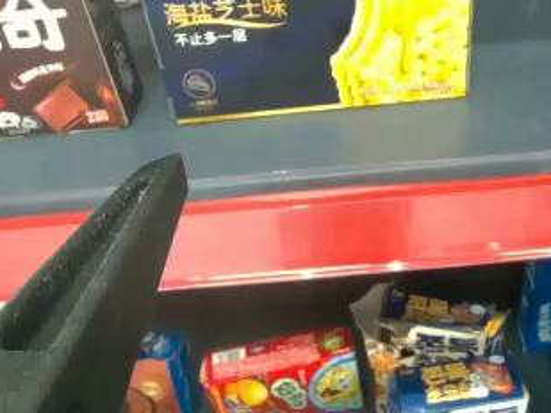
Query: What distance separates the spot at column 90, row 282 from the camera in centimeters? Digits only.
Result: 9.6
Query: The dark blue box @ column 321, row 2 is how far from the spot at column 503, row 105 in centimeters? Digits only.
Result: 10.5
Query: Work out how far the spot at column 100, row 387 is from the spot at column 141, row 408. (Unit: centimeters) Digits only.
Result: 57.4
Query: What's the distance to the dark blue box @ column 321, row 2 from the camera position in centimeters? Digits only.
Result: 26.9
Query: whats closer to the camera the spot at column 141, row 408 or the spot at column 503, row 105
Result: spot at column 503, row 105
